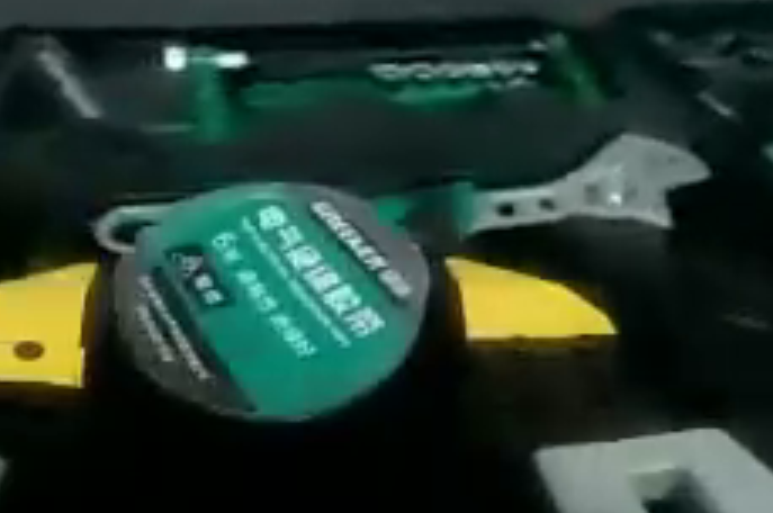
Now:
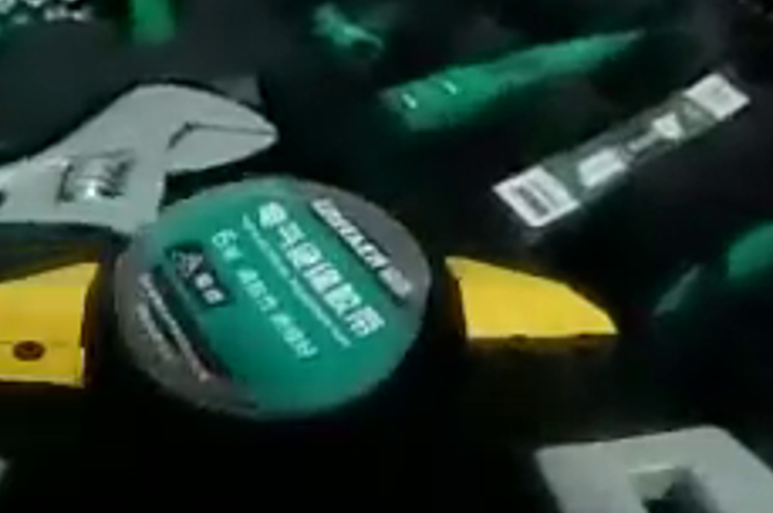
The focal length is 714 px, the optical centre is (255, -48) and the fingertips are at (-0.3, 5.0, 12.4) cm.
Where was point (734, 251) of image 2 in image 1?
out of view
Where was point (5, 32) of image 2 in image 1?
[484, 91]
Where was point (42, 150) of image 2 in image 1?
[565, 174]
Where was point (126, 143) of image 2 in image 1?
[623, 171]
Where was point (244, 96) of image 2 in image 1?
[685, 147]
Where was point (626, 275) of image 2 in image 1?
out of view
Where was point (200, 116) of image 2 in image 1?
[663, 156]
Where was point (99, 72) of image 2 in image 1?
[578, 125]
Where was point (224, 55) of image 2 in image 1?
[658, 119]
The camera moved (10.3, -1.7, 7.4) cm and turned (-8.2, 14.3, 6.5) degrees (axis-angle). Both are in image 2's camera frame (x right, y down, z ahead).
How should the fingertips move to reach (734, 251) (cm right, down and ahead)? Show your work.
Match in image 1: out of view, so can't triangulate
Depth by eye ≈ 13.1 cm
Right of the camera ≈ 11.4 cm
Down from the camera ≈ 7.1 cm
From the fingertips = (right, down, depth) − fingertips = (11.4, 7.1, 13.1) − (-0.3, 5.0, 12.4) = (11.7, 2.1, 0.7) cm
Would closing now pinch that exact spot? no
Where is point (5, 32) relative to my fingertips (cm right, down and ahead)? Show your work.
Match in image 1: (484, 91)
Lens distortion: too large to triangulate
Depth by eye ≈ 21.0 cm
Right of the camera ≈ -7.7 cm
Down from the camera ≈ 2.5 cm
From the fingertips = (right, down, depth) − fingertips = (-7.7, 2.5, 21.0) − (-0.3, 5.0, 12.4) = (-7.4, -2.5, 8.6) cm
Would closing now pinch that exact spot? no
